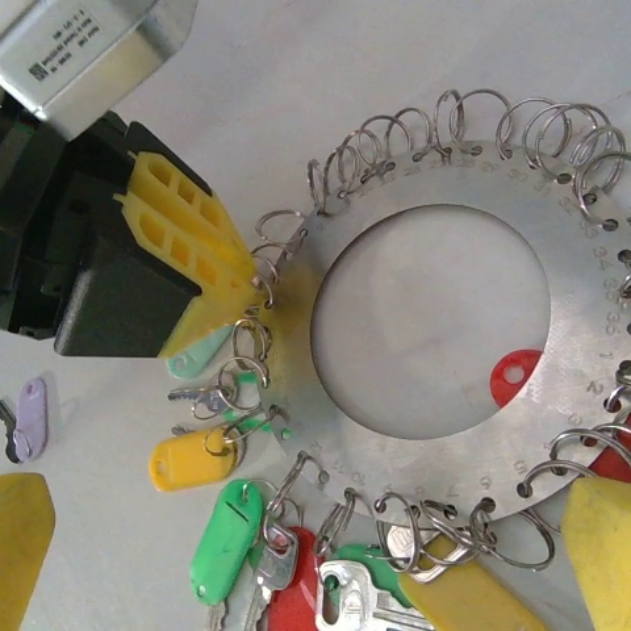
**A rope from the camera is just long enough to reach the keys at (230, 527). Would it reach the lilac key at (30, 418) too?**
no

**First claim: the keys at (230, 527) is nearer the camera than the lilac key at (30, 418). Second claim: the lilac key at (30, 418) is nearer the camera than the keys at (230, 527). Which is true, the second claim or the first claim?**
the first claim

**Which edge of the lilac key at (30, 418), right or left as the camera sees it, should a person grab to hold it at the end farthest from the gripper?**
left

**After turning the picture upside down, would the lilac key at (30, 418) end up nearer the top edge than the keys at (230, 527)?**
no

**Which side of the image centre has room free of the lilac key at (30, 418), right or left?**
right

